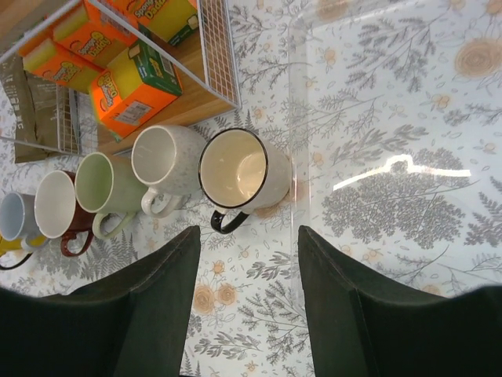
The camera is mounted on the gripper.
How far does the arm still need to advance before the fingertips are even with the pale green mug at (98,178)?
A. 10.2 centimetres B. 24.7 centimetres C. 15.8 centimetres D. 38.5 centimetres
B
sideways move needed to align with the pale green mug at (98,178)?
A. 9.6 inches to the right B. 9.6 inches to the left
B
